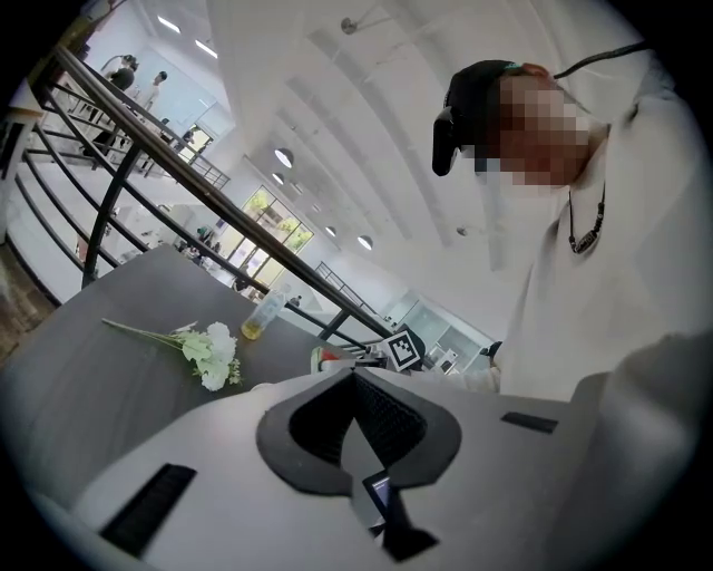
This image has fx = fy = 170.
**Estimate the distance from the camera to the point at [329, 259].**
Around 813 cm

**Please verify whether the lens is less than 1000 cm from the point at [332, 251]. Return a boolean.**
True

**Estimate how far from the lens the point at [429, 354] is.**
Around 459 cm

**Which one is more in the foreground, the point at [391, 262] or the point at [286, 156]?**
The point at [286, 156]

